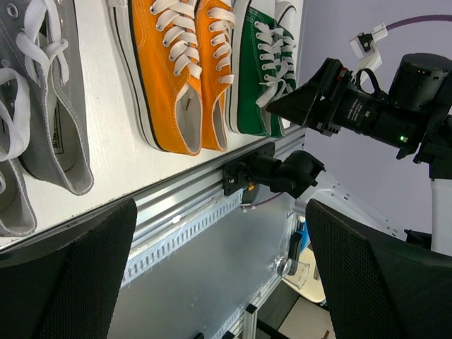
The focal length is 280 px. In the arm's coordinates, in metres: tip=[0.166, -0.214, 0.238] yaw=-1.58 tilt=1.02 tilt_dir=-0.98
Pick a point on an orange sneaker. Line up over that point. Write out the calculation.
Orange sneaker: pixel (154, 30)
Spot straight below the gripper: (52, 144)
Offset right in the image ≈ 0.117 m
Offset up in the image ≈ 0.105 m
Image right, in the arm's axes = (cos(yaw), sin(yaw)) = (cos(-1.58), sin(-1.58)) = (-0.009, -1.000)
Image up, in the arm's axes = (-sin(yaw), cos(yaw)) = (1.000, -0.009)
Move = offset right × image right + offset up × image up = 0.117 × (-0.009, -1.000) + 0.105 × (1.000, -0.009) = (0.104, -0.118) m
New position = tip + move = (0.166, -0.214) + (0.104, -0.118) = (0.270, -0.332) m
Distance to move = √(0.104² + (-0.118)²) = 0.157 m
Already lined up (within 0.02 m)? 0.157 ≥ 0.02, so no
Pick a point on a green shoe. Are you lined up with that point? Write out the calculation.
Green shoe: pixel (255, 86)
Spot straight below the gripper: (52, 144)
Offset right in the image ≈ 0.325 m
Offset up in the image ≈ 0.034 m
Image right, in the arm's axes = (cos(yaw), sin(yaw)) = (cos(-1.58), sin(-1.58)) = (-0.009, -1.000)
Image up, in the arm's axes = (-sin(yaw), cos(yaw)) = (1.000, -0.009)
Move = offset right × image right + offset up × image up = 0.325 × (-0.009, -1.000) + 0.034 × (1.000, -0.009) = (0.031, -0.325) m
New position = tip + move = (0.166, -0.214) + (0.031, -0.325) = (0.197, -0.539) m
Distance to move = √(0.031² + (-0.325)²) = 0.326 m
Lined up (within 0.02 m)? 0.326 ≥ 0.02, so no
